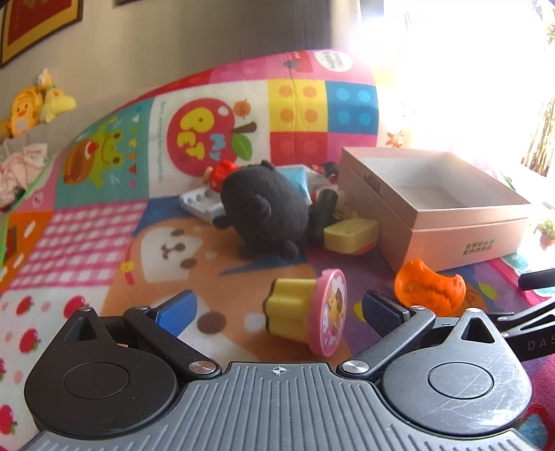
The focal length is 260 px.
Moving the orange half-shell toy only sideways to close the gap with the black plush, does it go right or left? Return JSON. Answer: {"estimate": "left"}
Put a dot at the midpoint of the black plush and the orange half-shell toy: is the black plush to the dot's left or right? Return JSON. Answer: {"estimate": "left"}
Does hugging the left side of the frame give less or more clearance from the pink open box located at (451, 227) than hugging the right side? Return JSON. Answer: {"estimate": "more"}
